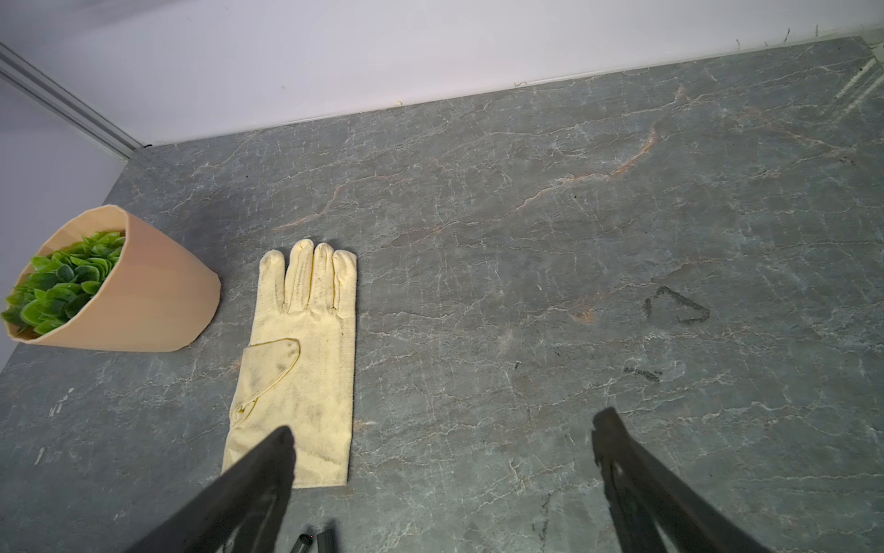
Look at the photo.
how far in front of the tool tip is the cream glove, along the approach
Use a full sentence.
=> For the fingertips to be even with the cream glove, the arm must advance 197 mm.
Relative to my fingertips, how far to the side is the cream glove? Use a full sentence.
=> The left-right offset of the cream glove with respect to the end effector is 156 mm left.
